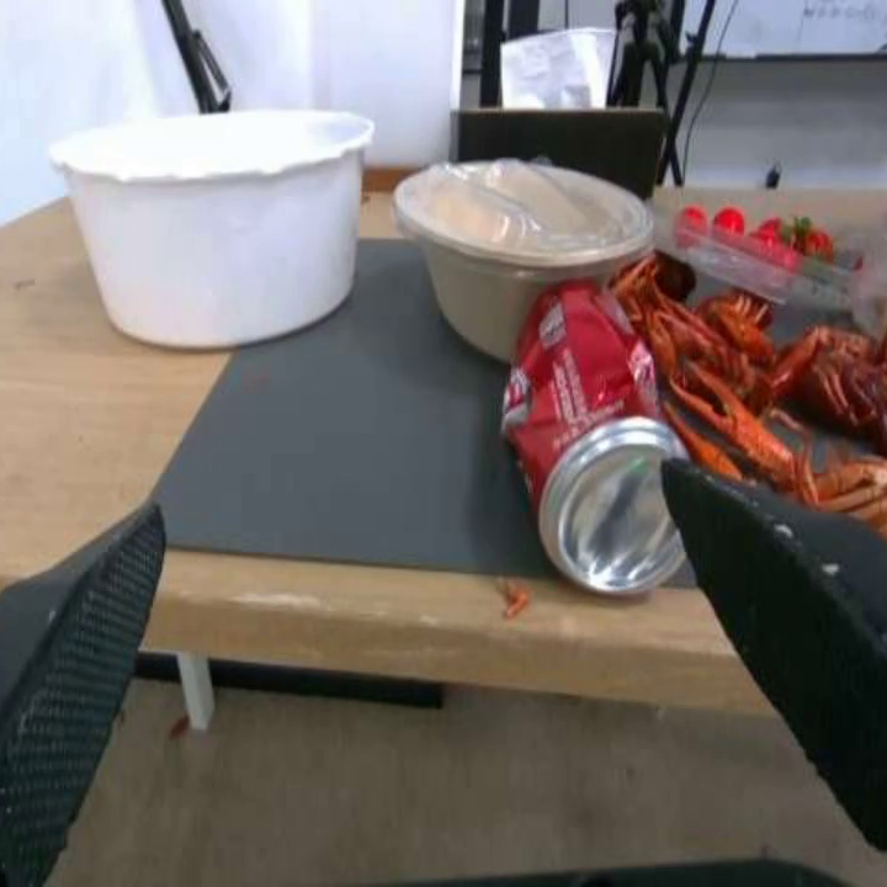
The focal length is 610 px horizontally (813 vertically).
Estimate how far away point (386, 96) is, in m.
0.72
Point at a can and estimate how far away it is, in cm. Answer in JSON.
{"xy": [590, 430], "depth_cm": 20.3}
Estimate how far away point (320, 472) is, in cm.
28.9
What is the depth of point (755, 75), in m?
2.30
